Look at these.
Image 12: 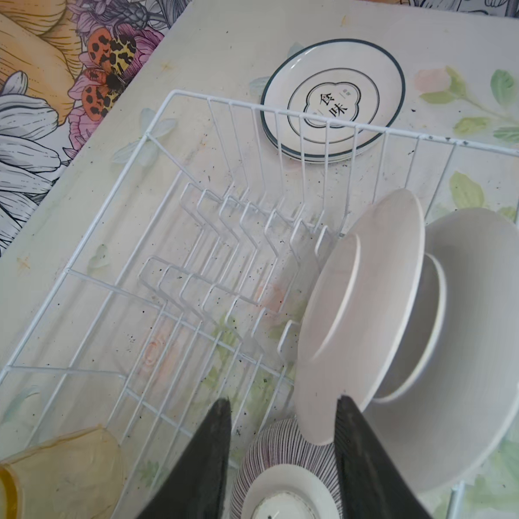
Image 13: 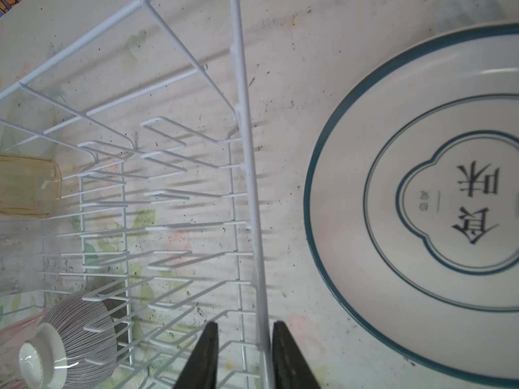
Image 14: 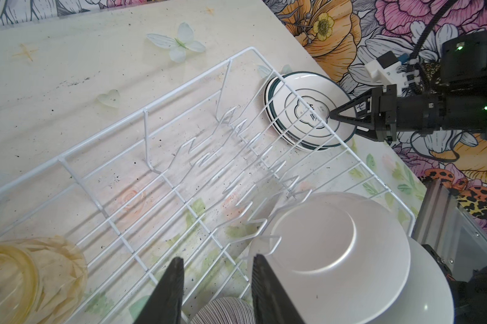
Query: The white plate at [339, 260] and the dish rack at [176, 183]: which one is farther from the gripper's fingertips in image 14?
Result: the dish rack
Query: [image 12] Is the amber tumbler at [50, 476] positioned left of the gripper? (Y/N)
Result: Y
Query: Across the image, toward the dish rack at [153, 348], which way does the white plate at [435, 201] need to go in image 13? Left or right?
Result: left
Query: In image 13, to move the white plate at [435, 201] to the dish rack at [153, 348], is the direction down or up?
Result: down
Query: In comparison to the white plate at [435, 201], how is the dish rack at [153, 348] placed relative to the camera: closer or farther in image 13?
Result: farther
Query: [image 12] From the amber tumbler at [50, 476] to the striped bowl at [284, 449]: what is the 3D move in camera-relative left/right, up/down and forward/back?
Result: right: 18.2 cm; up: 2.4 cm; back: 0.6 cm
